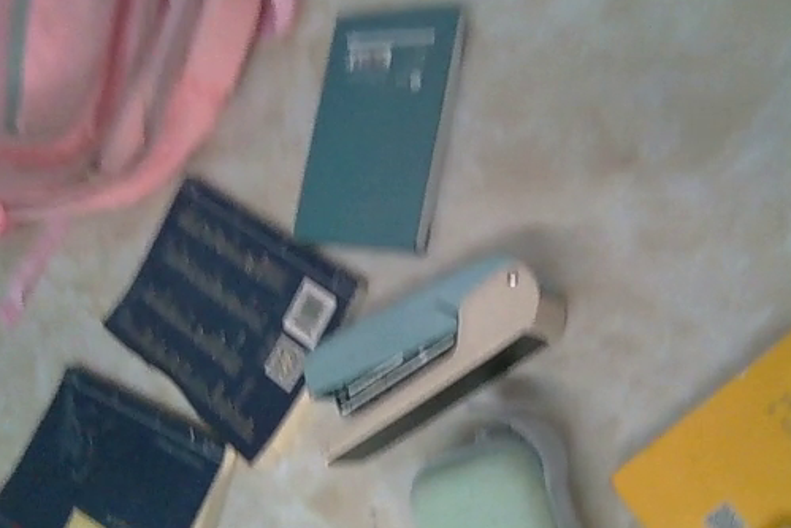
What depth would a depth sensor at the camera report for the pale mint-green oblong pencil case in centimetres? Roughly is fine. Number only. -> 28
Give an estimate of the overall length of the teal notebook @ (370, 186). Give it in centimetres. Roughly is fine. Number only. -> 15
